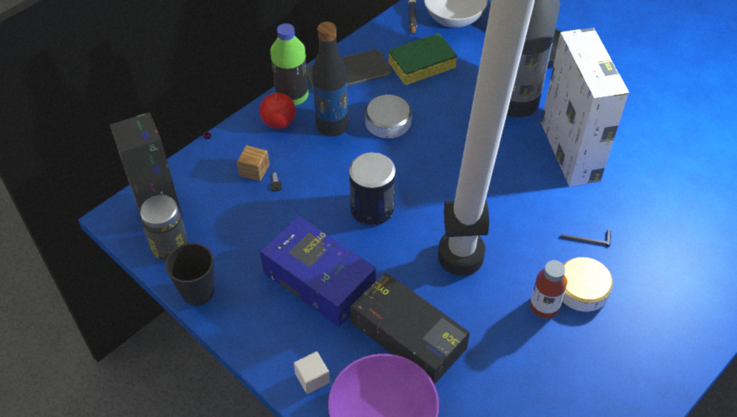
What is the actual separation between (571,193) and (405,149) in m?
0.302

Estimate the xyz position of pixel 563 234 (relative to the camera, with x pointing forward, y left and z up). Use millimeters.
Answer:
(1481, -324, -43)

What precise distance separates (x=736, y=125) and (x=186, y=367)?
1.452 meters

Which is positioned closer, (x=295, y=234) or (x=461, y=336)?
(x=461, y=336)

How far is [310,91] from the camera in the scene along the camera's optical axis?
5.573 ft

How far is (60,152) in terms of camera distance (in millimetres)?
1808

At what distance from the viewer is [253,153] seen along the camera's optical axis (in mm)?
1549

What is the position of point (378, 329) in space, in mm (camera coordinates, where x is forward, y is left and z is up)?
(1328, -15, -181)

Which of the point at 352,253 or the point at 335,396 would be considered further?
the point at 352,253

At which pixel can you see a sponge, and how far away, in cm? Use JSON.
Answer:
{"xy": [422, 58], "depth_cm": 170.5}

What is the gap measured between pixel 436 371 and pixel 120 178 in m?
1.002

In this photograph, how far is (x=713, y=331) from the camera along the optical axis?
1374 mm

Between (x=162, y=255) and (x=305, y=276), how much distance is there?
25.2 centimetres

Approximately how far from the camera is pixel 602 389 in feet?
4.312

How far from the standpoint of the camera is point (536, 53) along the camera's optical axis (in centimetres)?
153.2

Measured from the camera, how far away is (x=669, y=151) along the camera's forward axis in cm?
160.1

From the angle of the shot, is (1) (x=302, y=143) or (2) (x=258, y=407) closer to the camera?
(1) (x=302, y=143)

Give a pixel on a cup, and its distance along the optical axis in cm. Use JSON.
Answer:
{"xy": [189, 268], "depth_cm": 141.2}

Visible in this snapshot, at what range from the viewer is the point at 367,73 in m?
1.717
